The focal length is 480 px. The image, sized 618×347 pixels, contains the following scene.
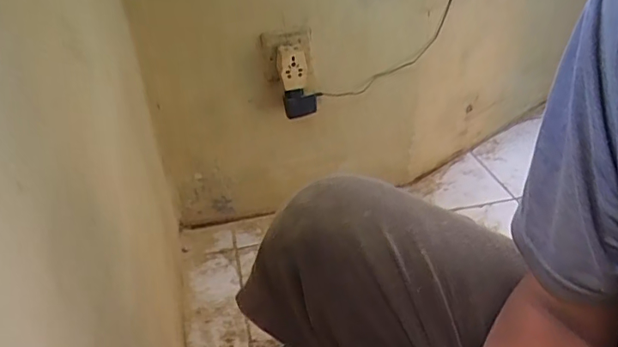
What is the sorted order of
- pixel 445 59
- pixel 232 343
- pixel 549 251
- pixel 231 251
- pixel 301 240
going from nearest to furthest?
1. pixel 549 251
2. pixel 301 240
3. pixel 232 343
4. pixel 231 251
5. pixel 445 59

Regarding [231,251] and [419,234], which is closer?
[419,234]

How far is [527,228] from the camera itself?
0.336 meters

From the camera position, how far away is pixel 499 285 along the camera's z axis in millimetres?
370

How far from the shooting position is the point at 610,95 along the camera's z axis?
9.59 inches

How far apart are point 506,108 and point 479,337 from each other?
1.088 m

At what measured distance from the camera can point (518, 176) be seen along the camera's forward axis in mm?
1132

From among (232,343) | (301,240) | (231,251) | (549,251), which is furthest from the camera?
(231,251)

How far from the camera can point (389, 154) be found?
1.047 m

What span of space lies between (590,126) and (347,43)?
0.683 m

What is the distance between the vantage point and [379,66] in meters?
0.956

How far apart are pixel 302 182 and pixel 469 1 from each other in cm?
53.7

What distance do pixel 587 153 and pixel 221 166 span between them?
72.1cm

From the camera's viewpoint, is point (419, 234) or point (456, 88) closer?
point (419, 234)

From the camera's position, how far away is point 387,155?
1049 mm

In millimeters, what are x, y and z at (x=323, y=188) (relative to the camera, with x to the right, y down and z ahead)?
(11, 12, 380)

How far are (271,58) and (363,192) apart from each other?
564 mm

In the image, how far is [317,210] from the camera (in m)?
0.368

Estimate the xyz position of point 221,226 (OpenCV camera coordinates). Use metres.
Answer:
(-0.175, 0.106, 0.974)

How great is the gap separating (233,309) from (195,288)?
0.291 feet

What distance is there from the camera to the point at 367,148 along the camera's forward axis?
1.009m

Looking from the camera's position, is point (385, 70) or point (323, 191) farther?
point (385, 70)

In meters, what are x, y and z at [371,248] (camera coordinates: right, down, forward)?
(0.046, 0.055, 0.358)
